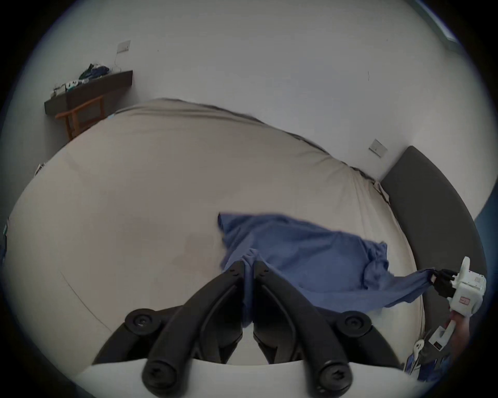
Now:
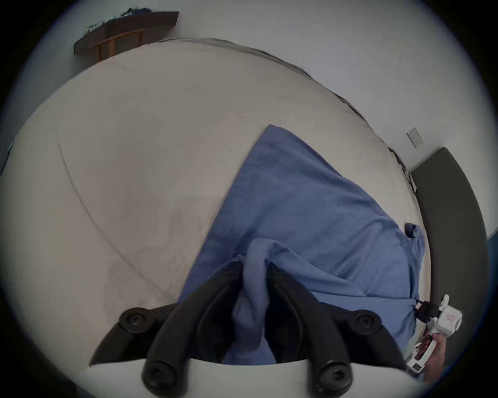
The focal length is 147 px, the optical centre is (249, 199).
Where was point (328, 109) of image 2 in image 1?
[273, 174]
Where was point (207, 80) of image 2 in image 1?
[149, 197]
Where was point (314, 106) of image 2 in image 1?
[254, 183]
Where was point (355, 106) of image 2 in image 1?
[312, 139]
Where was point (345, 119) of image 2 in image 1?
[294, 172]
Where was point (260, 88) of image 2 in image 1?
[197, 189]
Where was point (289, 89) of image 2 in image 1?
[229, 168]
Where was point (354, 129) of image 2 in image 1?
[304, 182]
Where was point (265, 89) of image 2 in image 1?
[202, 189]
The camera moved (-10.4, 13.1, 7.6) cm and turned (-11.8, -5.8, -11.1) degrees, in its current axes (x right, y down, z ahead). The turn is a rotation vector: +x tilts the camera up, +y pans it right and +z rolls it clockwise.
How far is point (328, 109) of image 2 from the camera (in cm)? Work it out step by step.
Match in image 1: (273, 174)
Lens distortion: too large to triangulate
Depth ≈ 37.7 cm
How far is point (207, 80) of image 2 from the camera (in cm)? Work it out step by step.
Match in image 1: (149, 197)
Lens distortion: too large to triangulate
Depth ≈ 22.1 cm
